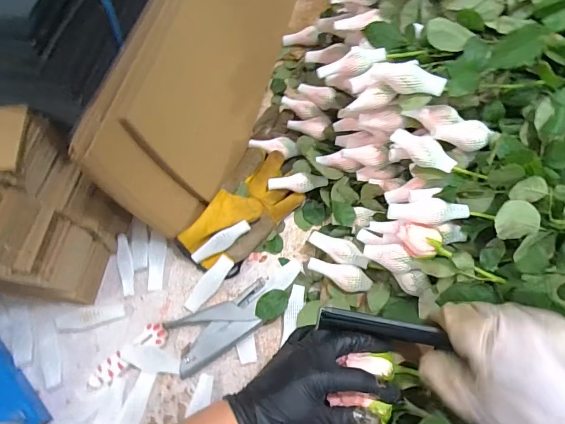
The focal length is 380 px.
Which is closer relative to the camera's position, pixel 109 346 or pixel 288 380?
pixel 288 380

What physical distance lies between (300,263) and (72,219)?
1.031ft

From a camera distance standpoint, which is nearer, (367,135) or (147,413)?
(147,413)

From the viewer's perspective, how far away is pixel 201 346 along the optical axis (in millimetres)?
494

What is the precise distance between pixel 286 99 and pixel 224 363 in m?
0.427

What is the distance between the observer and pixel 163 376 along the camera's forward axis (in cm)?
50.3

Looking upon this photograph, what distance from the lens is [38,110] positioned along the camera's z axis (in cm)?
43.6

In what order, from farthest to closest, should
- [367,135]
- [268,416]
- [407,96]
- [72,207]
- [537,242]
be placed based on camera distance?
[367,135], [72,207], [407,96], [537,242], [268,416]

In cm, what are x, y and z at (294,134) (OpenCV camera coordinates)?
(2.0, -12.9, 64.4)

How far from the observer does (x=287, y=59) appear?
74.2 cm

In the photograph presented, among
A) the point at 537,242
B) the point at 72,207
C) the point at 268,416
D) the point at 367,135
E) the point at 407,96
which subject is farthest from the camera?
the point at 367,135

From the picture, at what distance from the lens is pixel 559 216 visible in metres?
0.411

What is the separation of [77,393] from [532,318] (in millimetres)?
534

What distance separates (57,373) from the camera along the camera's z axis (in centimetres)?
51.8

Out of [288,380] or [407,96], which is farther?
[407,96]

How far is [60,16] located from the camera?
1.160ft

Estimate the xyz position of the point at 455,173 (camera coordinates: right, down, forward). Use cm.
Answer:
(20.1, -4.5, 44.9)

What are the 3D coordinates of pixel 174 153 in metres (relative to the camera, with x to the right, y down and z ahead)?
(-0.145, -0.078, 0.519)

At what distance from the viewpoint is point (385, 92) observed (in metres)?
0.465

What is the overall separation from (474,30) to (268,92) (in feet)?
1.167

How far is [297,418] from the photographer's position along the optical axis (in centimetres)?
30.0

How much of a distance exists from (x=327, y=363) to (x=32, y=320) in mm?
476

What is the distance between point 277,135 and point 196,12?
0.210 meters
